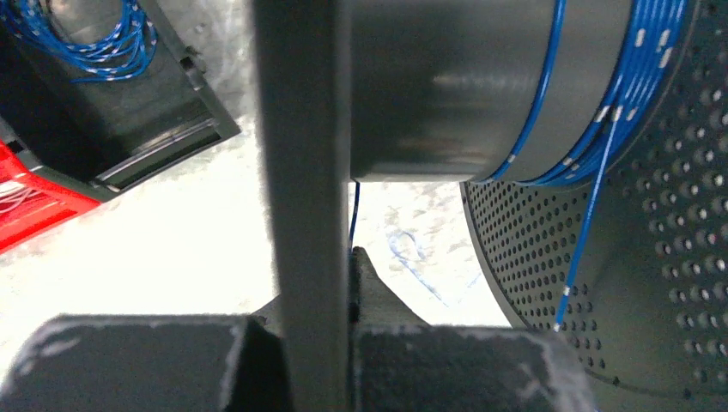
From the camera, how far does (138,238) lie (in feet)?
1.08

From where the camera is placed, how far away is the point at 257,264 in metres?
0.37

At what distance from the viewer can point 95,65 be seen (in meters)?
0.28

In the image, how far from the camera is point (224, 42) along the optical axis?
0.983 feet

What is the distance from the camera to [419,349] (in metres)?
0.03

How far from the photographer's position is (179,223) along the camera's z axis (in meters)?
0.34

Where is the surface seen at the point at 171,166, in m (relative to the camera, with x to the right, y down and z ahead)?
(-0.151, -0.033, 0.290)

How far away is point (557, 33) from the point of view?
0.09 m

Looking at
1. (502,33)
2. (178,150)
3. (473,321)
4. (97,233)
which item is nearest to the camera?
(502,33)

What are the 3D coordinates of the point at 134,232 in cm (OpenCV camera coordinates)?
(-20.4, 2.1, 32.8)

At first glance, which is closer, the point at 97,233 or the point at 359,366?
the point at 359,366

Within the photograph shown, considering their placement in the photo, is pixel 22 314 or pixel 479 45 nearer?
pixel 479 45

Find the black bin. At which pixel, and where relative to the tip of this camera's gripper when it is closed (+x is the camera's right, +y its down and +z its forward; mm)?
[146,112], offset (-170, -96, 150)

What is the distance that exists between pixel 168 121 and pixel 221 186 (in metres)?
0.07

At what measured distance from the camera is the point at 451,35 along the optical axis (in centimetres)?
8.2

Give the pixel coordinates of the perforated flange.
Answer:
[653,283]

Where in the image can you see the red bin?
(34, 196)

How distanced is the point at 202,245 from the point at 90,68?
16.5 cm

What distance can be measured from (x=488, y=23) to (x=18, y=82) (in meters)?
0.31

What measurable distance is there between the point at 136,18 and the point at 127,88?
0.05m
